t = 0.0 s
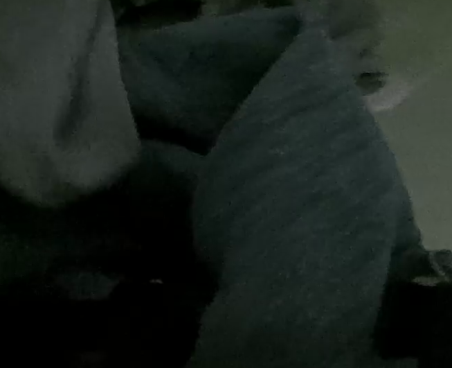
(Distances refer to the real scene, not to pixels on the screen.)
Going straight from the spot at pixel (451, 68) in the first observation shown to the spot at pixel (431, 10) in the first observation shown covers 60 millimeters.
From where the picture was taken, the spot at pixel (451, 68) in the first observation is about 311 millimeters away.
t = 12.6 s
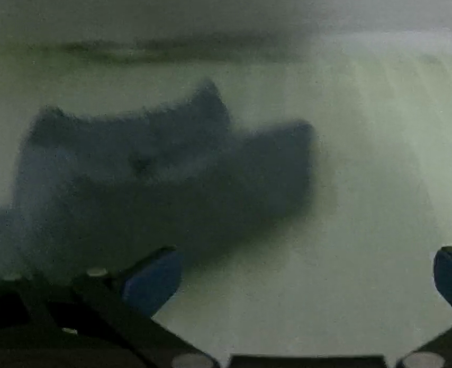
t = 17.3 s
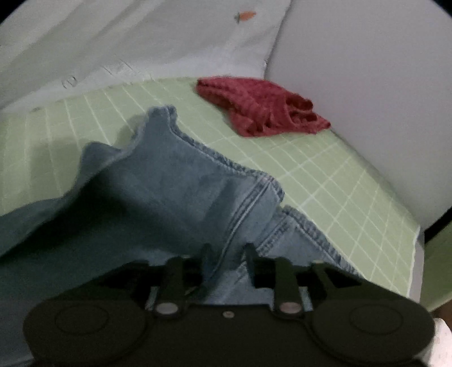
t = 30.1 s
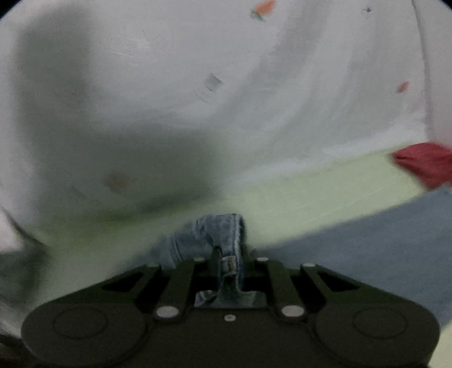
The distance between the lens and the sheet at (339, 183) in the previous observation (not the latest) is 333 millimeters.
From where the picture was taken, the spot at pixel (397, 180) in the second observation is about 312 millimeters away.
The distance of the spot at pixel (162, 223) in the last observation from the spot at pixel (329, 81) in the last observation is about 535 millimeters.
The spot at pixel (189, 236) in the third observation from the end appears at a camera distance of 303 millimeters.
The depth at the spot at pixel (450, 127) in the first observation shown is 278 millimeters.
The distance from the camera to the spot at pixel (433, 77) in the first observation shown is 307 millimeters.
